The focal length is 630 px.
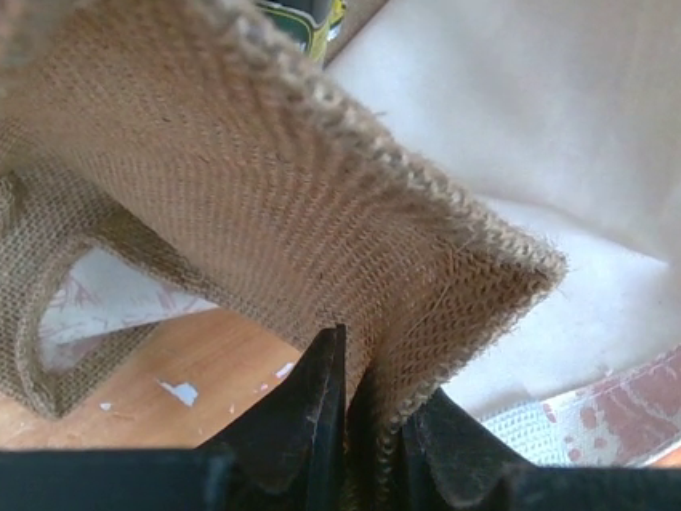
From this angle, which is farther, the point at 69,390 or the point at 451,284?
the point at 69,390

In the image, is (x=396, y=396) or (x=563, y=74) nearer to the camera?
(x=396, y=396)

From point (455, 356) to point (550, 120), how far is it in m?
0.204

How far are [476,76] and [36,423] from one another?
235mm

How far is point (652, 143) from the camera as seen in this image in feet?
0.729

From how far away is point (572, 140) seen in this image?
10.09 inches

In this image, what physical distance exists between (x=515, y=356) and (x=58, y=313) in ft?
0.523

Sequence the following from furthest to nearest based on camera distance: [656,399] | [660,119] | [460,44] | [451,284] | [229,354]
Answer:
[460,44]
[229,354]
[660,119]
[656,399]
[451,284]

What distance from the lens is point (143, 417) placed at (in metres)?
0.242

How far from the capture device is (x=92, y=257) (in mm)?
225

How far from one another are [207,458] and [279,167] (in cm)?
6.9

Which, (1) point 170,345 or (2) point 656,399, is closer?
(2) point 656,399

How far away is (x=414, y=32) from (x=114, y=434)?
8.58 inches

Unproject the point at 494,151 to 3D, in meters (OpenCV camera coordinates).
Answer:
(0.070, -0.047, 0.281)

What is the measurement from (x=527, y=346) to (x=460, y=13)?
0.177 m

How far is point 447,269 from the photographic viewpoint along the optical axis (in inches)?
3.75

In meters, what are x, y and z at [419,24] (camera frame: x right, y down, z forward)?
(0.037, -0.109, 0.296)

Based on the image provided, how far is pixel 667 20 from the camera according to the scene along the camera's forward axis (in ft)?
0.717

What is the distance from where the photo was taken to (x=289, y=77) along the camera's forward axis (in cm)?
7.6

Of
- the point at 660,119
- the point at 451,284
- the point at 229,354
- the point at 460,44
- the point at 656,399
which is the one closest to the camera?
the point at 451,284

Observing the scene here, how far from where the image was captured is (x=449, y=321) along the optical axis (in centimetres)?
9.5

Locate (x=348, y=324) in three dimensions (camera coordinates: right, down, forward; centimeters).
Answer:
(0.2, 1.5, 13.7)

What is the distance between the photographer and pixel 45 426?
231 millimetres
